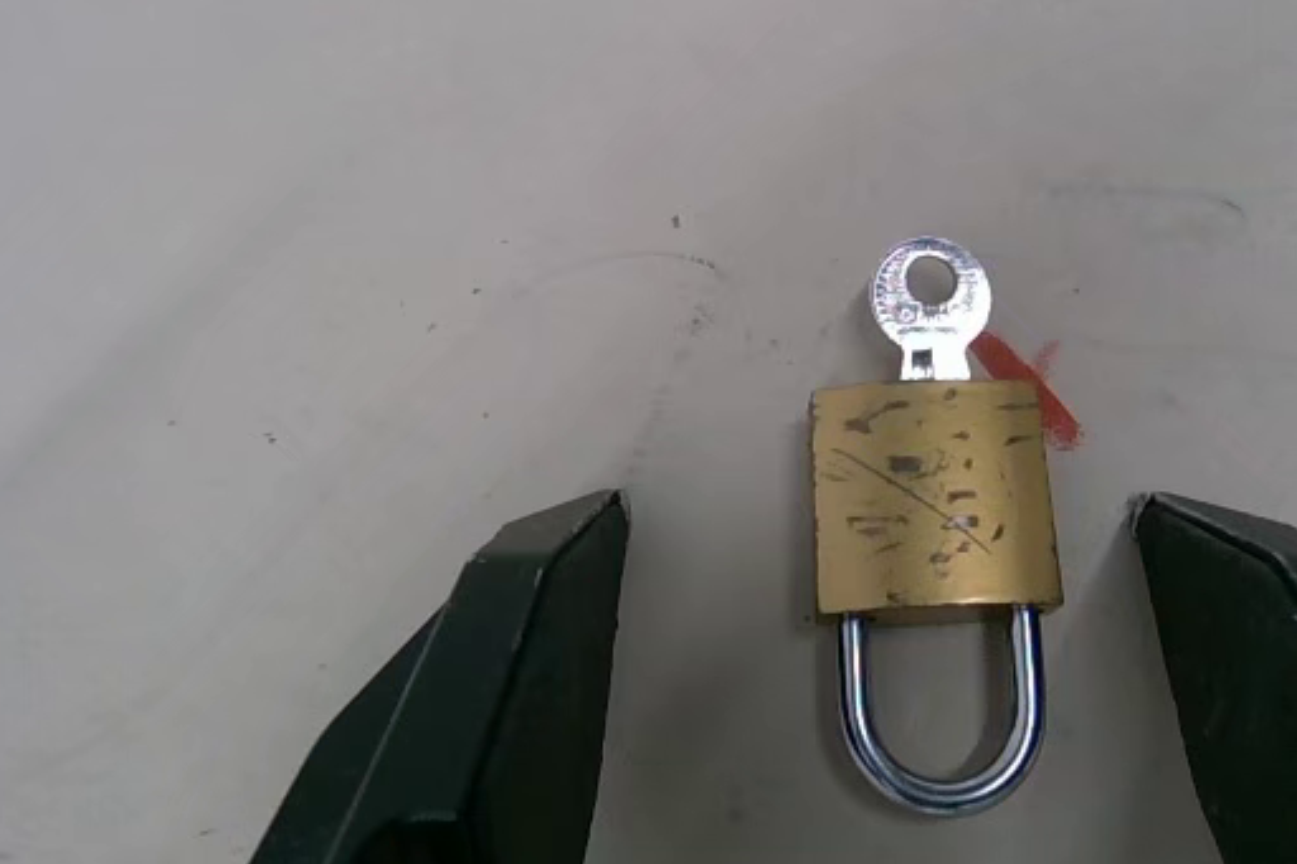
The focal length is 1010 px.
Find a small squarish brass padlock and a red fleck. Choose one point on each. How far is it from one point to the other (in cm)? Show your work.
Small squarish brass padlock: at (928, 459), depth ≈ 9.4 cm
Red fleck: at (1062, 434), depth ≈ 10.2 cm
Gap in the image plane ≈ 1.5 cm
Depth gap = 10.2 − 9.4 = 0.8 cm
Straight-line distance = √(gap in the image plane² + depth gap²) = √(1.5² + 0.8²) = 1.7 cm
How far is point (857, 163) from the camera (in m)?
0.112
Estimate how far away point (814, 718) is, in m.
0.093
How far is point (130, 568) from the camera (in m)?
0.098
